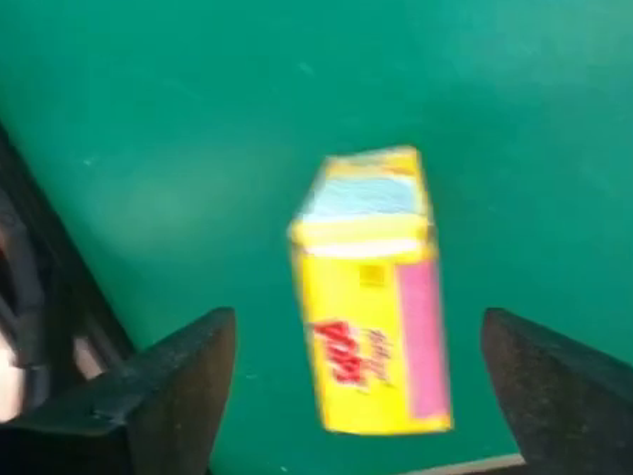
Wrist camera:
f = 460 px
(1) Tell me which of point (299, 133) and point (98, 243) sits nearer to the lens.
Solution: Point (299, 133)
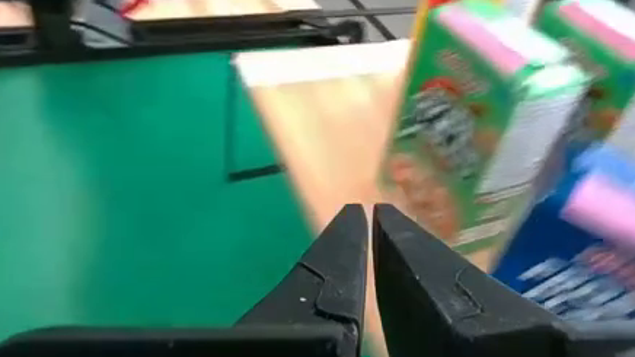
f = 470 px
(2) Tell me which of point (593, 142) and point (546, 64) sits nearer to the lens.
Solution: Point (546, 64)
